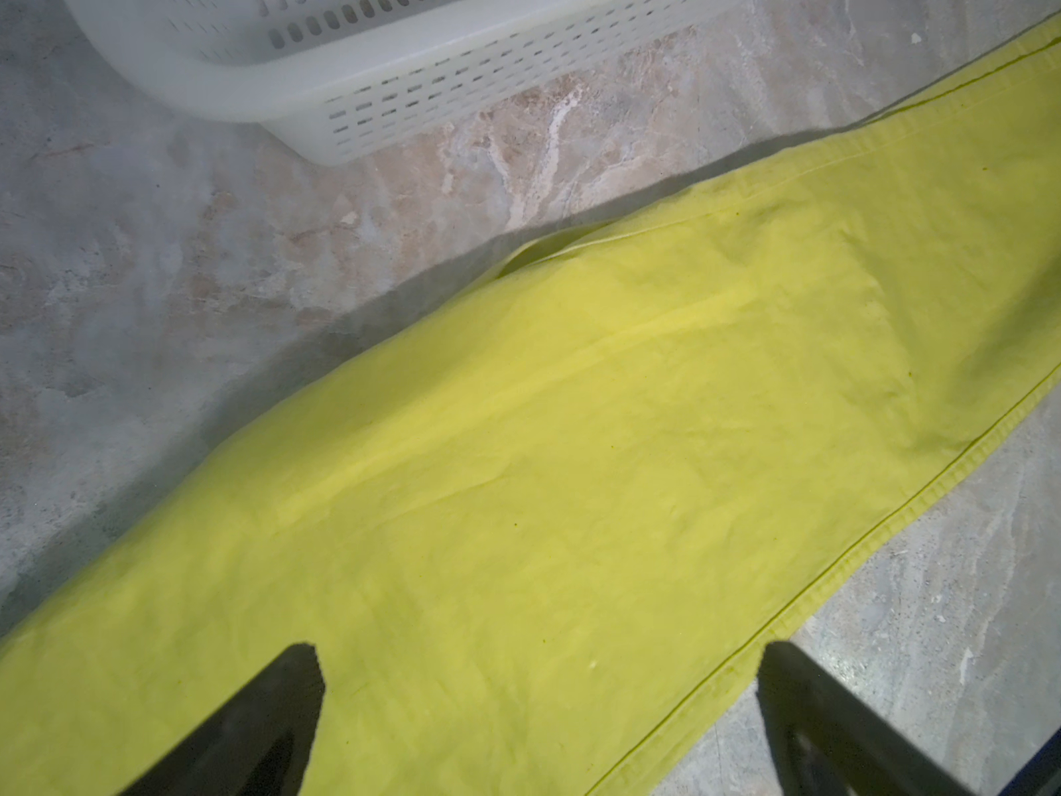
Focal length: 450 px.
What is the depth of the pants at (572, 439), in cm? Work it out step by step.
Physical span ~ 26.1 cm
Endpoints: (476, 286), (734, 696)
Span in pixels = sqrt((734 - 476)**2 + (696 - 286)**2) = 484 px
Distance from the camera = focal length * physical span / span in pixels = 450 * 26.1 / 484 = 24.3 cm
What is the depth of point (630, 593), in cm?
24.4
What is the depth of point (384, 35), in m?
0.136
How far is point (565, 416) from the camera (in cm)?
24.1
